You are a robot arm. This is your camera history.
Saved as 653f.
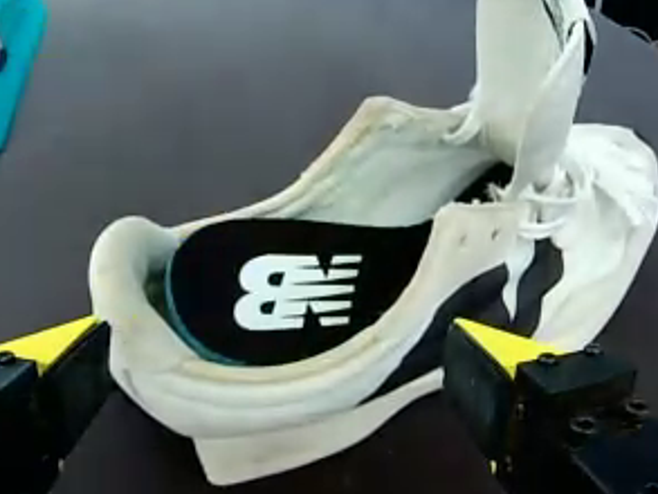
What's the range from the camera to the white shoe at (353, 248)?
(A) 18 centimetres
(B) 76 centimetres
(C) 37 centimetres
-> (A)
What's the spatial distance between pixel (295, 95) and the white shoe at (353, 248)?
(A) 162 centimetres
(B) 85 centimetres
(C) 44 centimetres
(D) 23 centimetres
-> (D)
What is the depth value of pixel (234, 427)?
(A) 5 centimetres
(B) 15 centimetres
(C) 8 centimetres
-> (B)
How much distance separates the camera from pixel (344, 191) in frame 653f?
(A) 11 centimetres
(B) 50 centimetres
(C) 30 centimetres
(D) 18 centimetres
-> (D)
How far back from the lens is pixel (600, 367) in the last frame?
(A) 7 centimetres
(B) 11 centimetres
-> (A)
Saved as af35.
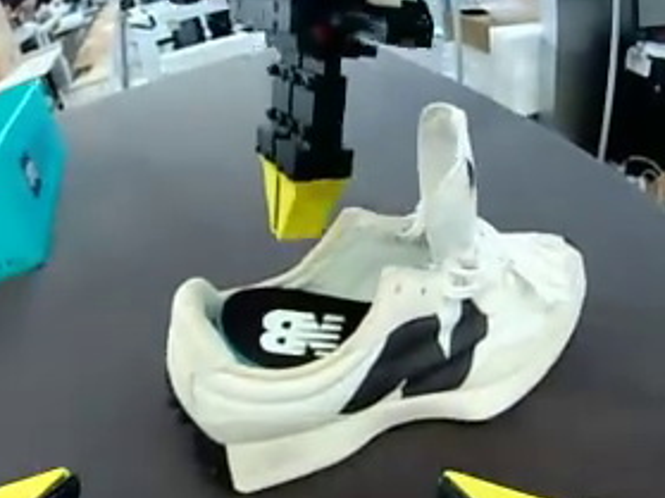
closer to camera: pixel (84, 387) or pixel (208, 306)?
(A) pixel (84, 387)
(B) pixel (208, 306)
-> (B)
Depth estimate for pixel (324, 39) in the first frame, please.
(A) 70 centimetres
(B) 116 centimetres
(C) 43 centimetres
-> (C)
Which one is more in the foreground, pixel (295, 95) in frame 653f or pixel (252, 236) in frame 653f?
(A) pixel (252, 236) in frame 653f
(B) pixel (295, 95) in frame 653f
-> (A)
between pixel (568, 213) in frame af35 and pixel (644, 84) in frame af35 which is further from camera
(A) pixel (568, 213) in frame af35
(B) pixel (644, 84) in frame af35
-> (B)
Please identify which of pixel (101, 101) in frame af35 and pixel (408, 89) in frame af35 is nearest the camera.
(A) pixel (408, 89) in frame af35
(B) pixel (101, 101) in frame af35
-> (A)
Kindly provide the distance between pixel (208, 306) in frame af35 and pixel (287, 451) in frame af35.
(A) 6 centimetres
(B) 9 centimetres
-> (B)
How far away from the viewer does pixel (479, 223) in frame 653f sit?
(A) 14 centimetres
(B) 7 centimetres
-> (A)
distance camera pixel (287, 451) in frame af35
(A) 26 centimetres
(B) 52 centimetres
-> (A)
